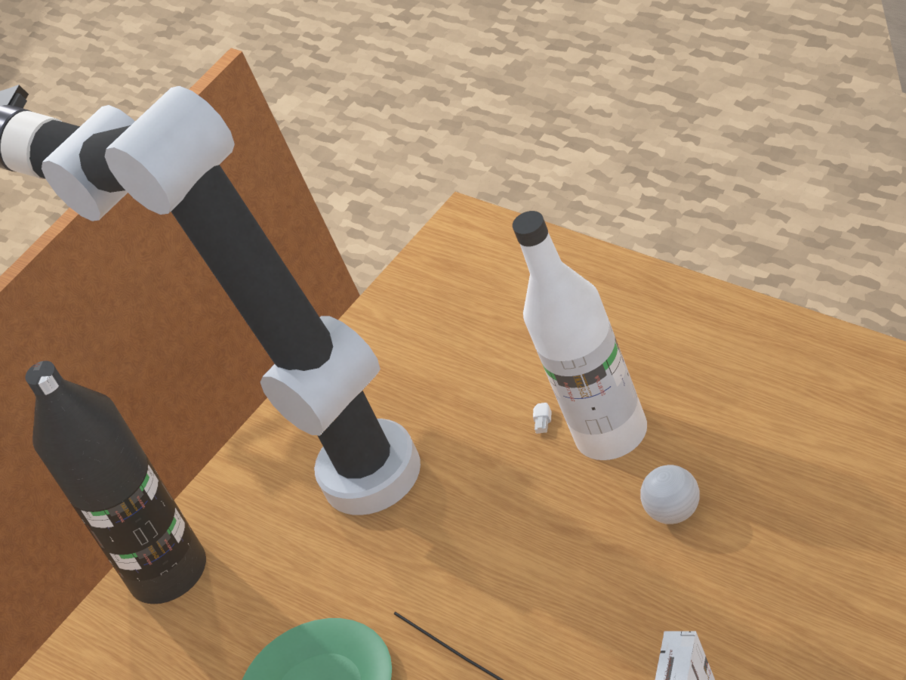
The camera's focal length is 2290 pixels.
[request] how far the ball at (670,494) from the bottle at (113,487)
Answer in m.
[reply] 0.54
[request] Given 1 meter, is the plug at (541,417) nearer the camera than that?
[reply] no
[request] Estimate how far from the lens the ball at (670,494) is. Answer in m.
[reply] 2.18
